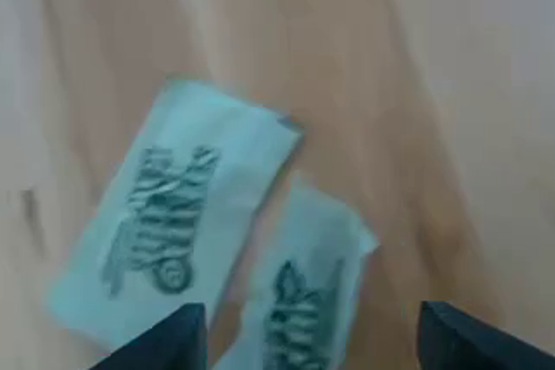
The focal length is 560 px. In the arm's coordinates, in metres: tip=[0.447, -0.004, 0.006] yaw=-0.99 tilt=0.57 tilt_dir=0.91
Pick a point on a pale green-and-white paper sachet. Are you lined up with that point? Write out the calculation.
Pale green-and-white paper sachet: pixel (294, 325)
Where the gripper would land: (322, 329)
Error right in the picture ≈ -0.005 m
Error up in the picture ≈ 0.001 m
Picture right, in the arm's axes = (cos(yaw), sin(yaw)) = (cos(-0.99), sin(-0.99)) = (0.549, -0.836)
Picture up, in the arm's axes = (-sin(yaw), cos(yaw)) = (0.836, 0.549)
Move = error right * picture right + error up * picture up = -0.005 * (0.549, -0.836) + 0.001 * (0.836, 0.549) = (-0.002, 0.005) m
Goal = tip + move = (0.447, -0.004) + (-0.002, 0.005) = (0.445, 0.001) m
Distance to move = sqrt((-0.002)^2 + 0.005^2) = 0.005 m
Lined up (within 0.02 m)? 0.005 < 0.02, so yes
